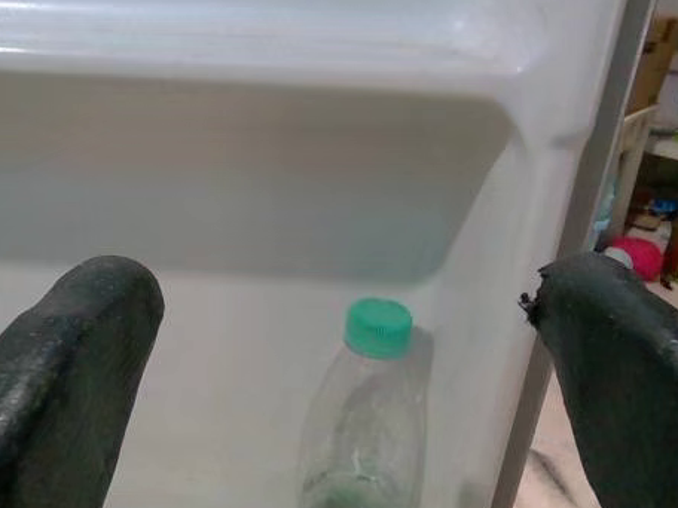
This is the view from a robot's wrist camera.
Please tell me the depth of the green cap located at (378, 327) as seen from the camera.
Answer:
25.1 cm
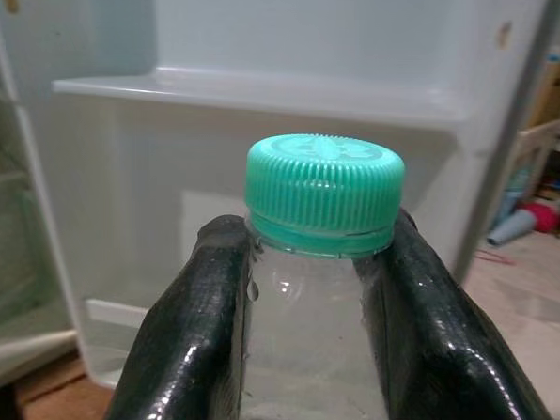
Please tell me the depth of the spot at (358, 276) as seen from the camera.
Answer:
7.8 cm
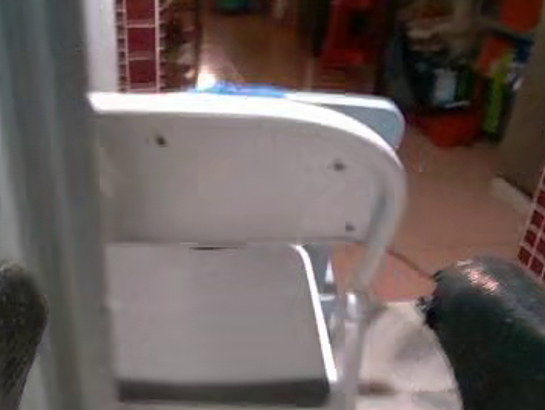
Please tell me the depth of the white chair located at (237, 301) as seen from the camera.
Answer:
76.3 cm
